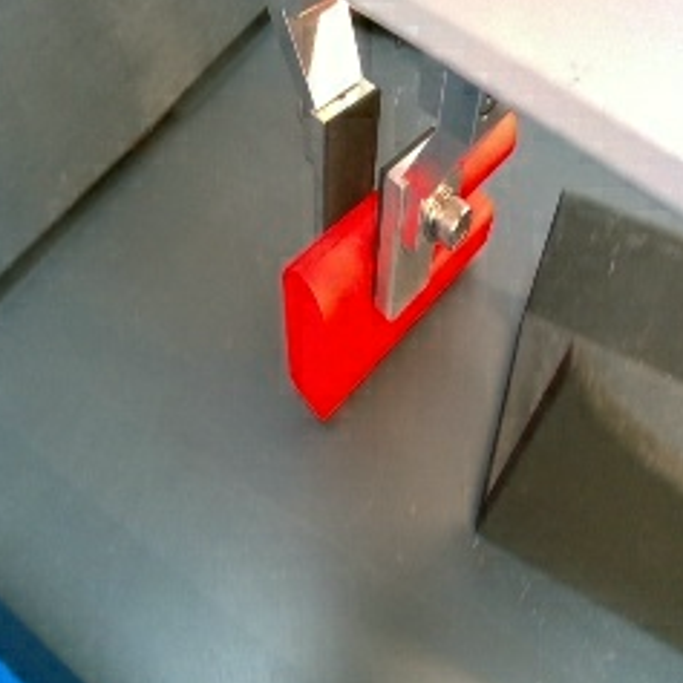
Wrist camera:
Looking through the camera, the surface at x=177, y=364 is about 18.2cm away.
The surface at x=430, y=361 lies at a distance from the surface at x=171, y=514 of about 10.8cm.
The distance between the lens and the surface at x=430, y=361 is 18.7cm.
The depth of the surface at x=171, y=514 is 15.4cm.
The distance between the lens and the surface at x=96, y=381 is 17.7cm.
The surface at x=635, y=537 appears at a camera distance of 11.7cm.
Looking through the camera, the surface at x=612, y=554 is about 12.6cm away.
